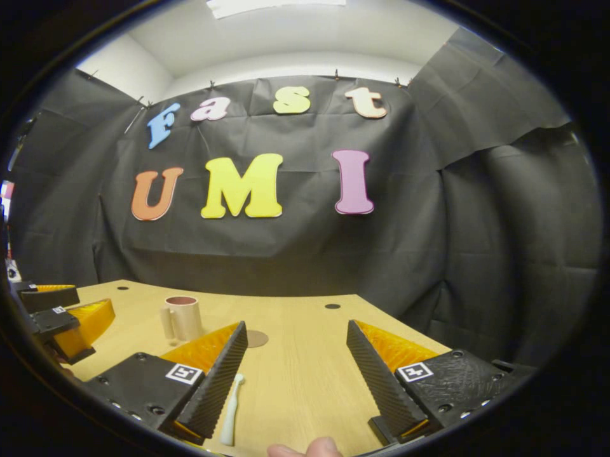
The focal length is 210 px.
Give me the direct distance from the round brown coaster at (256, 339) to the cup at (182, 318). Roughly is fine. 170 mm.
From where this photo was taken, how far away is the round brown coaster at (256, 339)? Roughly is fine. 384 mm.
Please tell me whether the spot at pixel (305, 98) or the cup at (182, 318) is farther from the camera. The spot at pixel (305, 98).
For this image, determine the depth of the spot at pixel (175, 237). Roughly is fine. 774 mm.
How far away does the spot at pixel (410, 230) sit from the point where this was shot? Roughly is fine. 774 mm.
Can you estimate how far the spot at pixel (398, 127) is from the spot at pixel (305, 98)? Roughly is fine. 542 mm.
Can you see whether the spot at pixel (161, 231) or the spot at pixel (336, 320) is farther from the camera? The spot at pixel (161, 231).
